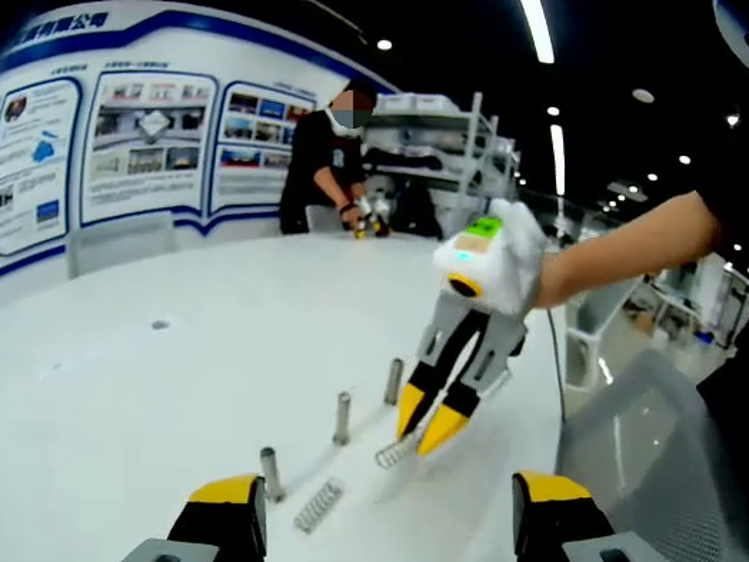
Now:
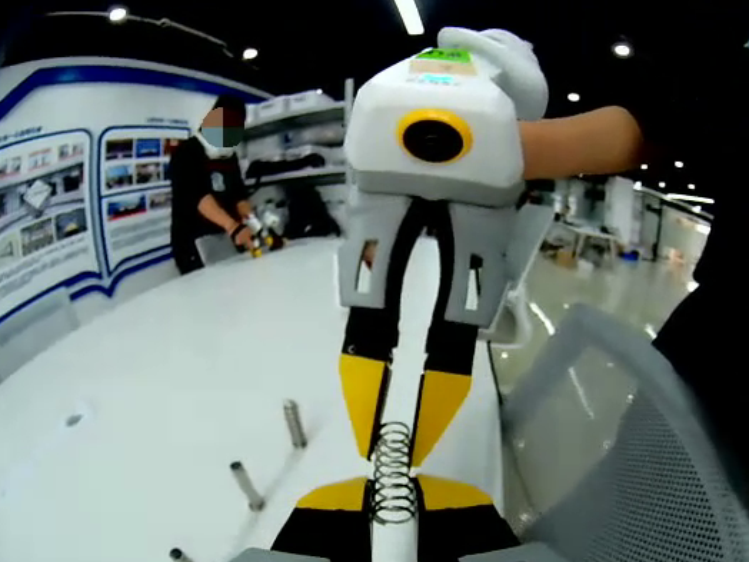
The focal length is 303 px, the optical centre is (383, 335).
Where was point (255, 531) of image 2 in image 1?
[333, 461]
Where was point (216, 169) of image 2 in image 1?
[339, 146]
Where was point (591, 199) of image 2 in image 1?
[681, 269]
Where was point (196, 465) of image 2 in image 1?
[287, 394]
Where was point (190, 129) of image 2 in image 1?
[317, 102]
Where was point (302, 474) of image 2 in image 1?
[387, 426]
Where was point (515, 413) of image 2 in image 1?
[570, 433]
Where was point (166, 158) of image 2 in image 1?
[289, 123]
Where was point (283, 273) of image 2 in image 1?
[386, 261]
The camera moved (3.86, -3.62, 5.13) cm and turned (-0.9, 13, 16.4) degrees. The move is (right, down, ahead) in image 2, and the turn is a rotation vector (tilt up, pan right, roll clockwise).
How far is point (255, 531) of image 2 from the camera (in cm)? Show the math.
Match in image 1: (333, 461)
Lens distortion: too large to triangulate
Depth: about 20.3 cm
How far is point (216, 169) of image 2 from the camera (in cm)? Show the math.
Match in image 1: (339, 146)
Lens distortion: too large to triangulate
Depth: about 119.7 cm
